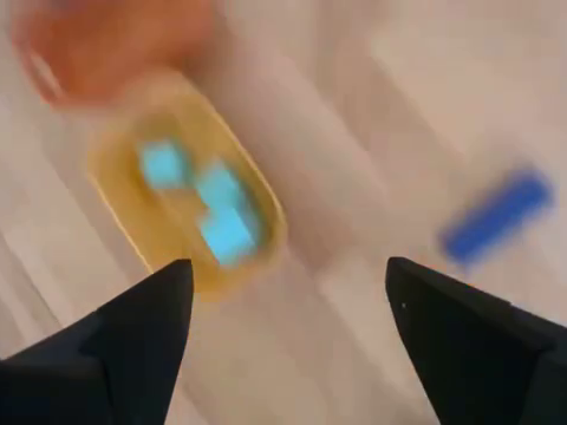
Quick sanity check: the purple block at <496, 216> more than 40 centimetres out from the camera? (yes/no)
No

What is the distance between the camera and point <403, 76>? (Unit: cm)
24.7 centimetres

I'd like to know which is nearer the camera: point <17, 266> or point <473, 164>.
Point <473, 164>

Which is the more faraway one, point <391, 181> or point <15, 263>?
Point <15, 263>

What is the depth value of point <344, 324>? (Unit: cm)
25.3 centimetres

What distance is point <315, 116> from the camera at? (Unit: cm)
26.0 centimetres

